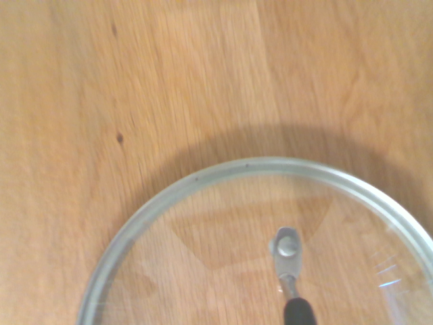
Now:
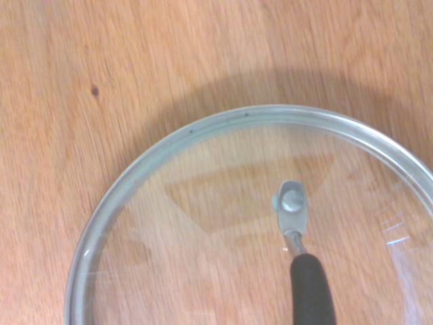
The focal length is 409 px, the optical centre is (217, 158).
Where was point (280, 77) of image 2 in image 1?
[285, 130]
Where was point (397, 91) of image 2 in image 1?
[392, 146]
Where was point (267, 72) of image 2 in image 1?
[274, 125]
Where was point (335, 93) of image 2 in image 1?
[336, 146]
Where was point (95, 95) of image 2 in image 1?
[120, 141]
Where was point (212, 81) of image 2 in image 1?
[224, 132]
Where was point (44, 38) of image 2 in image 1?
[78, 91]
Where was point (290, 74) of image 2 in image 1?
[294, 128]
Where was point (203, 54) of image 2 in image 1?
[217, 108]
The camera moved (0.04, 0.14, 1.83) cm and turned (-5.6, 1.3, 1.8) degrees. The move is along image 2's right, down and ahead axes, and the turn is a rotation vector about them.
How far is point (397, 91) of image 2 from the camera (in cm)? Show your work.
In image 1: (392, 146)
Lens distortion: small
Corrected for the turn = (392, 146) rotated by (5.6, -1.3, -1.8) degrees = (381, 101)
Parallax in x = 381 - 397 = -16 px
Pixels from centre = 381 - 217 = 164 px
Depth = (focal length * move right - pixels from centre * move ahead) / parallax = (409 * 0.04 - 164 * 1.83) / (-16) = (16.36 - 300.12) / (-16) = -283.76 / (-16) = 17.7 cm
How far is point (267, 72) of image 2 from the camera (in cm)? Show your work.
In image 1: (274, 125)
Lens distortion: small
Corrected for the turn = (274, 125) rotated by (5.6, -1.3, -1.8) degrees = (264, 83)
Parallax in y = 83 - 72 = 11 px
Pixels from centre = 83 - 158 = -75 px
Depth = (focal length * move down - pixels from centre * move ahead) / parallax = (409 * 0.14 - (-75) * 1.83) / 11 = (57.26 - (-137.25)) / 11 = 194.51 / 11 = 17.7 cm
